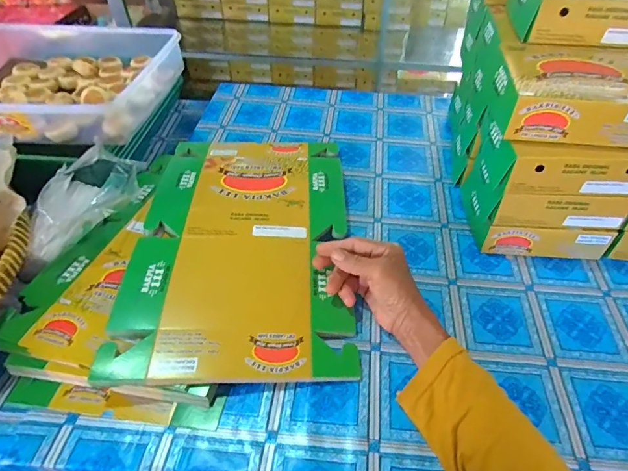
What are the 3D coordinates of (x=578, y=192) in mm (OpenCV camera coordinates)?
(297, -48, 432)

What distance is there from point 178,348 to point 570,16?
55.5cm

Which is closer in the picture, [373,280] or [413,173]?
[373,280]

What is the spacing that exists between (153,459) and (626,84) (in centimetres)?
58.2

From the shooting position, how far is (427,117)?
74.1 centimetres

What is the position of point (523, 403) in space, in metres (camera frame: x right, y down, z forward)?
(0.209, 0.167, 0.391)

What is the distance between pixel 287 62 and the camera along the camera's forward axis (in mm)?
1416

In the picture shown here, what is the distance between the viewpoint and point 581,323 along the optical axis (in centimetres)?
44.6

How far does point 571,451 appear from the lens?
1.174ft

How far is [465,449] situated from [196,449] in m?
0.238

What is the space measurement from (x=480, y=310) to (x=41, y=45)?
3.070 ft

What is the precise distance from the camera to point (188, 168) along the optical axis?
23.90 inches

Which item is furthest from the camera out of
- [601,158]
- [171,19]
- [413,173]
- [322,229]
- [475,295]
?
[171,19]

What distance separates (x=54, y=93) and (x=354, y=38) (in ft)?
3.112

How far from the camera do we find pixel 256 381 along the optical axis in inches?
16.12

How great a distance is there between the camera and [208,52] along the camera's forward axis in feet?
4.694

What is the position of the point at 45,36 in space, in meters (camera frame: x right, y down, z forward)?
(-0.522, -0.391, 0.830)

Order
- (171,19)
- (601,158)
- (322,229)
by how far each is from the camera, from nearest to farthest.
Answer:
1. (601,158)
2. (322,229)
3. (171,19)

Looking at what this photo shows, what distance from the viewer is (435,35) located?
133.6 cm

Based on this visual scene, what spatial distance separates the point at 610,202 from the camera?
437 mm

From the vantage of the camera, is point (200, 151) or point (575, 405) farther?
point (200, 151)

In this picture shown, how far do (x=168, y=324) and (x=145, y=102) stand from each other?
15.06 inches

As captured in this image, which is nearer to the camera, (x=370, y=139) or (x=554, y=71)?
(x=554, y=71)
